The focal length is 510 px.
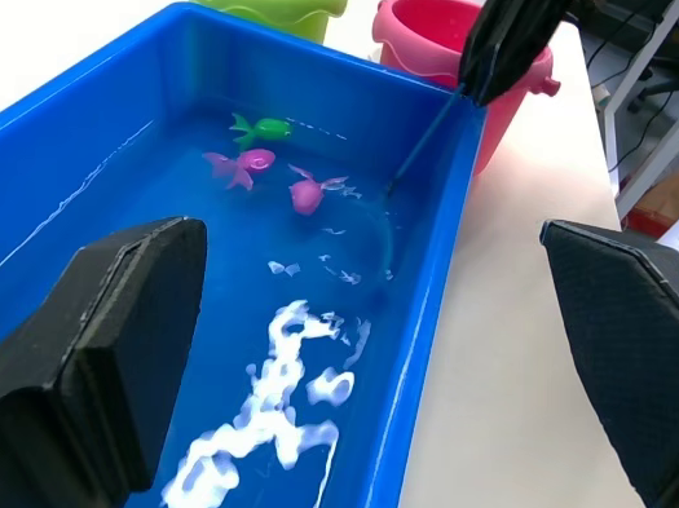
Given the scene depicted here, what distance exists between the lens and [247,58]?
284mm

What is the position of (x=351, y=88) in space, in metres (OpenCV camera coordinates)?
(0.006, -0.089, 0.274)

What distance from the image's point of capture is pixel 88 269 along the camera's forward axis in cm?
6.6

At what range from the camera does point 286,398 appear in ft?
0.598

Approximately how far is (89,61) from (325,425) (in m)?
0.184

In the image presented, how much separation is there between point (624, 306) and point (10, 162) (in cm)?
20.2

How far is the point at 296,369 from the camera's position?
0.192 metres

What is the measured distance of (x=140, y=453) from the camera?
2.55 inches

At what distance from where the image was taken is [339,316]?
216 millimetres

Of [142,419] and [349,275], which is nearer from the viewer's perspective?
[142,419]

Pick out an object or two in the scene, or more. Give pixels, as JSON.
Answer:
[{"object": "pink bucket", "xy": [445, 29]}]

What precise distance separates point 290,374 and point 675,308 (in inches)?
5.77

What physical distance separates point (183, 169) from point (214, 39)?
7.7 cm

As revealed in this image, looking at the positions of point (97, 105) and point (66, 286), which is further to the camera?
point (97, 105)

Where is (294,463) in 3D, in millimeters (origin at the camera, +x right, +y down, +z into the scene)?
(-15, 69, 166)

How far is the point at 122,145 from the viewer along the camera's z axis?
10.07 inches

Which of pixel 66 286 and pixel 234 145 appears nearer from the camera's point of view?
pixel 66 286

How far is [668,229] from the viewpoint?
4.403 feet
